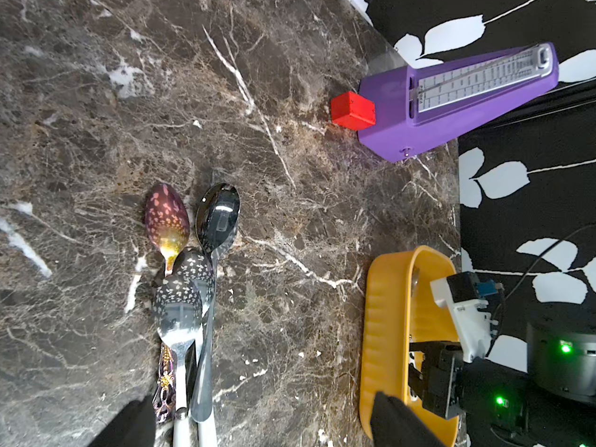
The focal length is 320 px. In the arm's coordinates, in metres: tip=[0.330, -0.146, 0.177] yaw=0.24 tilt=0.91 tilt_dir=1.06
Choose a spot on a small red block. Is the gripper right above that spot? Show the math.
Small red block: pixel (352, 110)
Spot straight below the gripper: (100, 338)
Error right in the image ≈ 0.259 m
Error up in the image ≈ 0.228 m
Image right, in the arm's axes = (cos(yaw), sin(yaw)) = (cos(0.24), sin(0.24)) = (0.971, 0.238)
Image up, in the arm's axes = (-sin(yaw), cos(yaw)) = (-0.238, 0.971)
Move = error right · image right + error up · image up = 0.259 · (0.971, 0.238) + 0.228 · (-0.238, 0.971) = (0.197, 0.283) m
New position = tip + move = (0.330, -0.146) + (0.197, 0.283) = (0.527, 0.137) m
Distance to move = √(0.197² + 0.283²) = 0.345 m
Lined up (within 0.02 m)? 0.345 ≥ 0.02, so no
